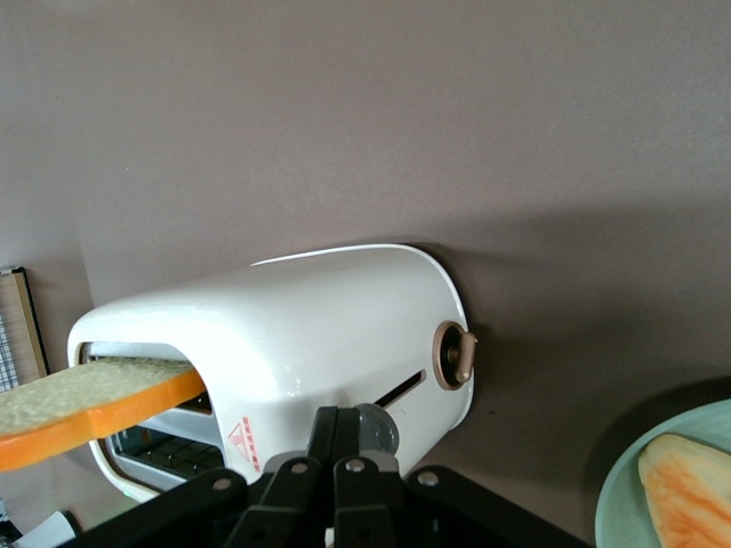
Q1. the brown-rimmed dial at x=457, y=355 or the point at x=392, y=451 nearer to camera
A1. The point at x=392, y=451 is nearer.

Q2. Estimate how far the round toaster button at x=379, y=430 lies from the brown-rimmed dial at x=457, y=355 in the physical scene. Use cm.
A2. Around 10.0cm, point to point.

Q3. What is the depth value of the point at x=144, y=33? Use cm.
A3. I'd say 44.9cm.

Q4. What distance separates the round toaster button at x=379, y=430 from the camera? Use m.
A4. 0.160m.

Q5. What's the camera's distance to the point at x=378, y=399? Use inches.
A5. The point at x=378, y=399 sits about 7.8in away.

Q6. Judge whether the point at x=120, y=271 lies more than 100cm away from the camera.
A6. No.

